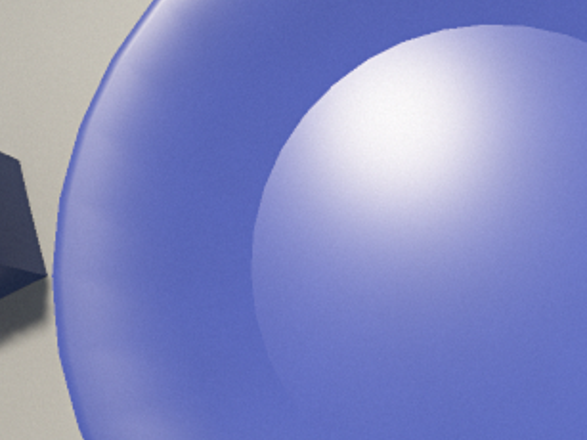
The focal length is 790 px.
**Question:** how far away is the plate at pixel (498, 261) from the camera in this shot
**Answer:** about 6.9 in

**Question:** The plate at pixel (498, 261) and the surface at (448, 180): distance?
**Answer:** about 0.9 in

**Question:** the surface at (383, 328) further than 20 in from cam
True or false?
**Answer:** false

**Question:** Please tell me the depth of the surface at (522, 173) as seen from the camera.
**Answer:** about 7.0 in

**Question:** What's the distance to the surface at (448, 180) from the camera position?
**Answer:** about 7.1 in

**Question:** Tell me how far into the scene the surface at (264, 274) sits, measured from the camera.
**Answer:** about 7.3 in

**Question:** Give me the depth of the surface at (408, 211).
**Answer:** about 7.1 in

